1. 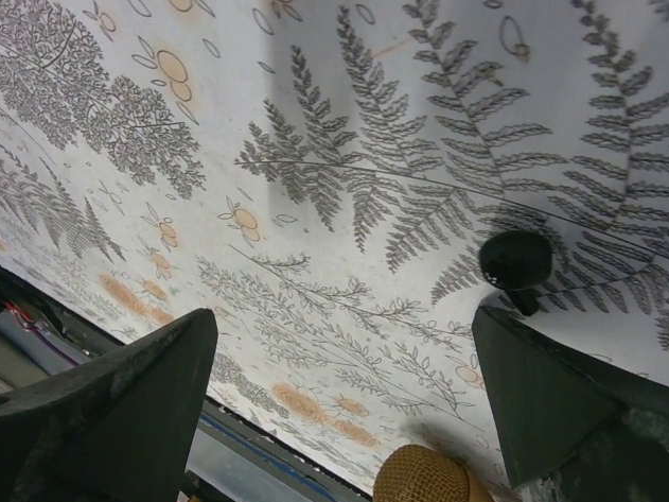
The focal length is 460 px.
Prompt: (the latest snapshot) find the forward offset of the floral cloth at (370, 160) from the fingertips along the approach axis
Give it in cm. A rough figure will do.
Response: 2 cm

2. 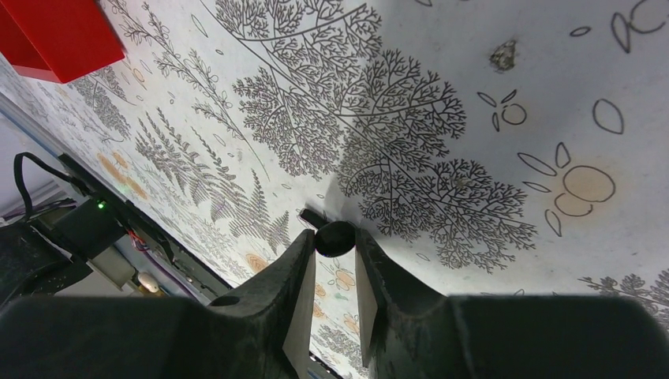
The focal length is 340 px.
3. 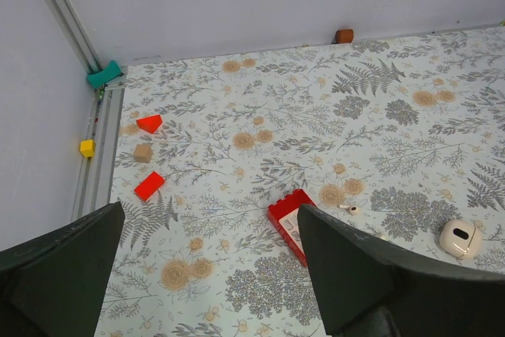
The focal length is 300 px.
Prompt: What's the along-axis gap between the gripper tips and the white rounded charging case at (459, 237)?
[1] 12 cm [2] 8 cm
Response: [1]

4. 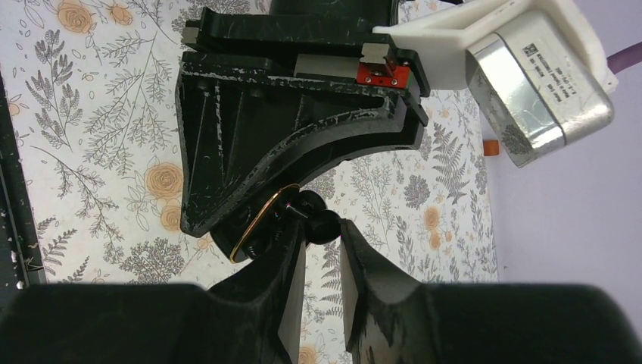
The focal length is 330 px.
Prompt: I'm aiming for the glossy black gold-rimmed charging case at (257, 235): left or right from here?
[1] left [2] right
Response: [1]

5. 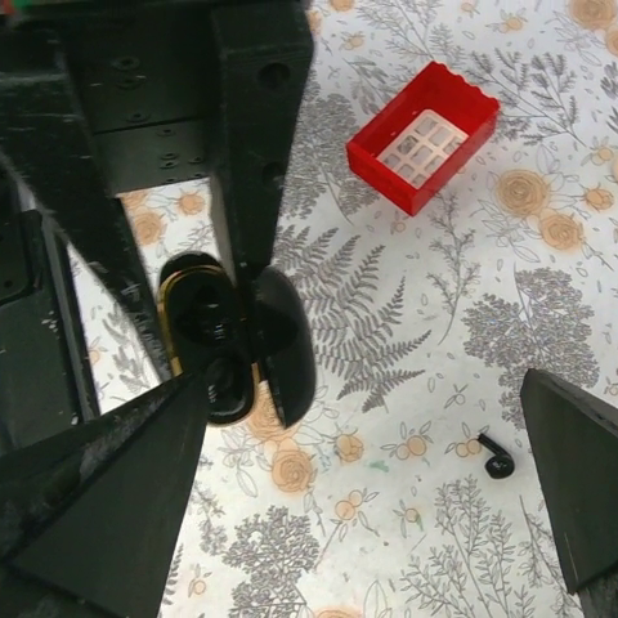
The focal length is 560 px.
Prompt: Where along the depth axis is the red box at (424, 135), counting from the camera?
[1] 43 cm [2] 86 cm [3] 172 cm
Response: [1]

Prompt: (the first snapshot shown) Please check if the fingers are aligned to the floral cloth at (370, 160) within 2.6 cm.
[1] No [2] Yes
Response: [1]

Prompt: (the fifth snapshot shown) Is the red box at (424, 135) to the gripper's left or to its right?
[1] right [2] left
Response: [1]

